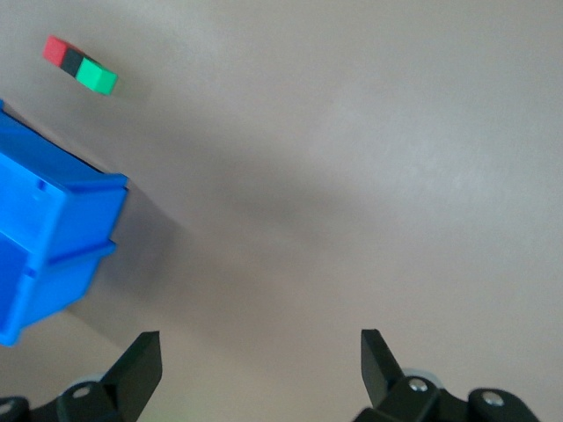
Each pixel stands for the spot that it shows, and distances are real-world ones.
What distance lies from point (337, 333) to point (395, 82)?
1.203 ft

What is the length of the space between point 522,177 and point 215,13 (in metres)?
0.47

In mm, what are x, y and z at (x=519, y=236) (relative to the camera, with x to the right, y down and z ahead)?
(305, 32, 436)

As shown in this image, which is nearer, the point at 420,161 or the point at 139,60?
the point at 420,161

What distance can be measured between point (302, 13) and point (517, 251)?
42.8 cm

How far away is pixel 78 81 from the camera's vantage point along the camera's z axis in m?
0.56

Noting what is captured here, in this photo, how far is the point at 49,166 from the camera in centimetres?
47.1

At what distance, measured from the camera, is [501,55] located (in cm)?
41.4

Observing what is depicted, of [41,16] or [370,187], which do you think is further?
[41,16]

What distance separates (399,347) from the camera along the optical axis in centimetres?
49.3

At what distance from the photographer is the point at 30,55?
57.2cm

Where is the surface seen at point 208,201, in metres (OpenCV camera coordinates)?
(-0.118, -0.017, 0.532)

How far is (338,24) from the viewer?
0.45 m

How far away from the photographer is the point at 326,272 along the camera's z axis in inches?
19.80

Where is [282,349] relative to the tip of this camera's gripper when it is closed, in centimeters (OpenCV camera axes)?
(1.0, 15.7, 37.3)

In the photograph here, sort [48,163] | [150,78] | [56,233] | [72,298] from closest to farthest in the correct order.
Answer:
[56,233], [48,163], [150,78], [72,298]

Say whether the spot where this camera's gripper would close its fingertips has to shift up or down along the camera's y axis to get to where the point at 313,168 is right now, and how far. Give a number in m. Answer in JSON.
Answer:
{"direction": "up", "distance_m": 0.123}

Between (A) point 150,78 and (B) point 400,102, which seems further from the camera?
(A) point 150,78

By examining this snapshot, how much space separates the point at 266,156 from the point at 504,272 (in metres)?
0.36

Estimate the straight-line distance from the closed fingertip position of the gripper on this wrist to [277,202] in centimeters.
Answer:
35.0

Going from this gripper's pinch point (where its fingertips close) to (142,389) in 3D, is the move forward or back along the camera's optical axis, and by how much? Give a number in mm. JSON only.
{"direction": "back", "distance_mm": 33}

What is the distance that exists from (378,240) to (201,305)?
30.3cm

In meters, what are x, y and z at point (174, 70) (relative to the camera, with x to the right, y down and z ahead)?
(-0.166, -0.216, 0.515)

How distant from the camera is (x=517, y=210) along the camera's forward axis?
1.419 ft

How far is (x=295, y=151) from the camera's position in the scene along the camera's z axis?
489mm

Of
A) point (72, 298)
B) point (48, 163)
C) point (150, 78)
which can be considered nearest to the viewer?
point (48, 163)

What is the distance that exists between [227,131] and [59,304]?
390mm
